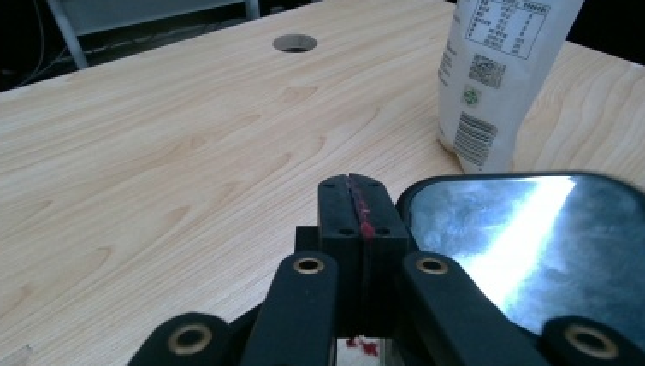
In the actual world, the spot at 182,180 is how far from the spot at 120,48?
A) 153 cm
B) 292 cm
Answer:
A
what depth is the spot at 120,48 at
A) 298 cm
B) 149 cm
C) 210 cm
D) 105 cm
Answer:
B
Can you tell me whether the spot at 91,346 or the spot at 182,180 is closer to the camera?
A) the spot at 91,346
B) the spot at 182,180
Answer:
A
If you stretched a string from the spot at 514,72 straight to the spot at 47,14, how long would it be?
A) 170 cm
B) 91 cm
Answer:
A
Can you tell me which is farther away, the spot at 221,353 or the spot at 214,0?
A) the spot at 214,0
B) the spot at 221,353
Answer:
A
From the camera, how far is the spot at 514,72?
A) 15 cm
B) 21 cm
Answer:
B
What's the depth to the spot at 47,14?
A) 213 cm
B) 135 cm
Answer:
B
